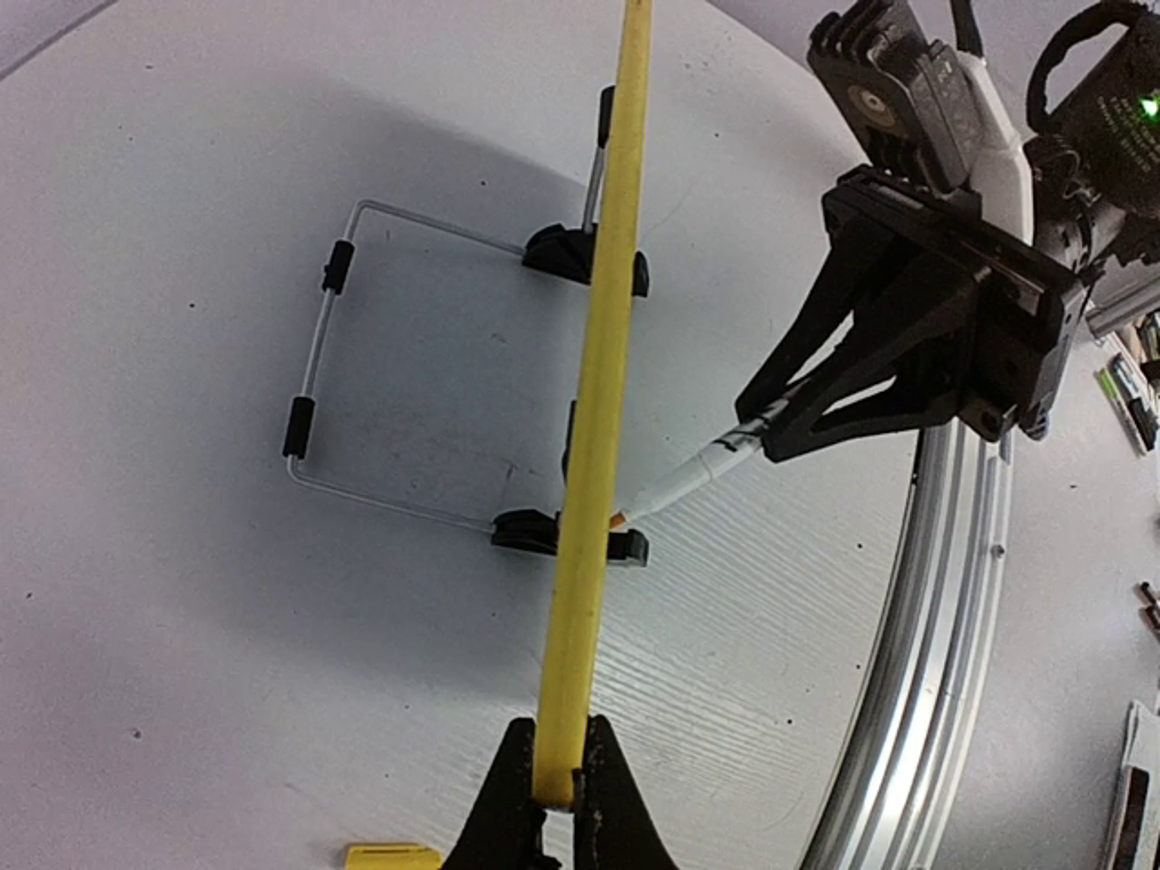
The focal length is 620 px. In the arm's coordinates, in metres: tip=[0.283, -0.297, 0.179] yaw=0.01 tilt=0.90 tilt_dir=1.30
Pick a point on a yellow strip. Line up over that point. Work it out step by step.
Yellow strip: pixel (570, 657)
Going straight down, the gripper lands at: (433, 695)
Error right in the image ≈ -0.012 m (as if seen from straight overhead; perspective puts the point's pixel right of the landing spot)
Error up in the image ≈ 0.012 m
Image right, in the arm's axes = (cos(yaw), sin(yaw)) = (cos(0.01), sin(0.01)) = (1.000, 0.010)
Image up, in the arm's axes = (-sin(yaw), cos(yaw)) = (-0.010, 1.000)
Move = error right × image right + error up × image up = -0.012 × (1.000, 0.010) + 0.012 × (-0.010, 1.000) = (-0.012, 0.012) m
New position = tip + move = (0.283, -0.297) + (-0.012, 0.012) = (0.271, -0.285) m
Length of the move = √((-0.012)² + 0.012²) = 0.017 m
Already lined up (within 0.02 m)? 0.017 < 0.02, so yes
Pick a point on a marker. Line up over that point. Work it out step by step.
Marker: pixel (718, 457)
Going straight down, the gripper lands at: (433, 695)
Error right in the image ≈ 0.065 m
Error up in the image ≈ 0.074 m
Image right, in the arm's axes = (cos(yaw), sin(yaw)) = (cos(0.01), sin(0.01)) = (1.000, 0.010)
Image up, in the arm's axes = (-sin(yaw), cos(yaw)) = (-0.010, 1.000)
Move = error right × image right + error up × image up = 0.065 × (1.000, 0.010) + 0.074 × (-0.010, 1.000) = (0.064, 0.075) m
New position = tip + move = (0.283, -0.297) + (0.064, 0.075) = (0.347, -0.222) m
Length of the move = √(0.064² + 0.075²) = 0.099 m
Already lined up (within 0.02 m)? 0.099 ≥ 0.02, so no
